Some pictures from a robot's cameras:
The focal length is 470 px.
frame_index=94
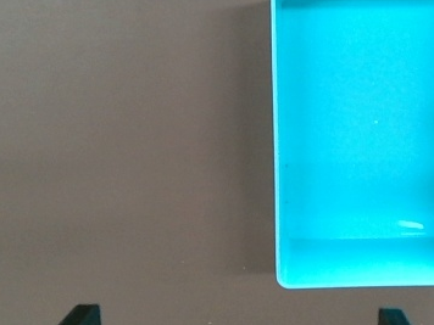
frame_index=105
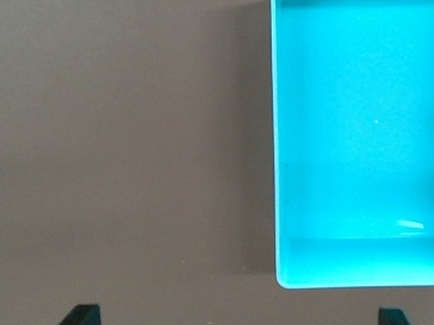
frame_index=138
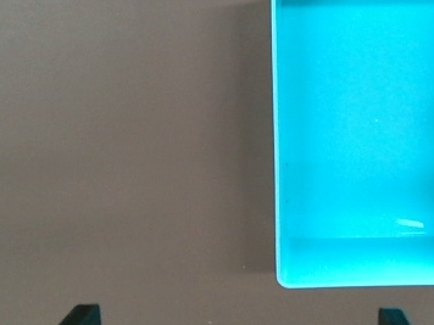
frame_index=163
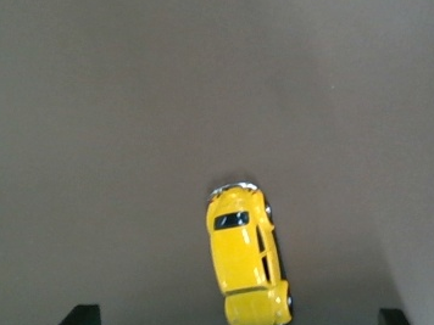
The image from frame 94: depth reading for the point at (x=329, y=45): 0.528 metres
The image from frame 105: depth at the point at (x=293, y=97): 0.547 metres
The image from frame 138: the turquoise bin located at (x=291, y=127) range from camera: 0.555 metres
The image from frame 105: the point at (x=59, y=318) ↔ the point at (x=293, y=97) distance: 0.430 metres
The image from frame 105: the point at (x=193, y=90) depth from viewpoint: 0.561 metres
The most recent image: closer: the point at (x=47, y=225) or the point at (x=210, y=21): the point at (x=210, y=21)
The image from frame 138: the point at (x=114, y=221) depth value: 0.617 metres
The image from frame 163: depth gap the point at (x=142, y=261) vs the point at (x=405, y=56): 0.072 metres
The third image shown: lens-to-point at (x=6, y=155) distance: 0.610 metres
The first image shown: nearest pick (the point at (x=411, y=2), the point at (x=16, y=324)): the point at (x=411, y=2)
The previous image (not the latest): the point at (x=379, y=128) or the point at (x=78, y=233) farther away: the point at (x=78, y=233)
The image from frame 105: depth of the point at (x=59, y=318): 0.666 metres
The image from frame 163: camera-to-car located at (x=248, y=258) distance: 0.327 metres
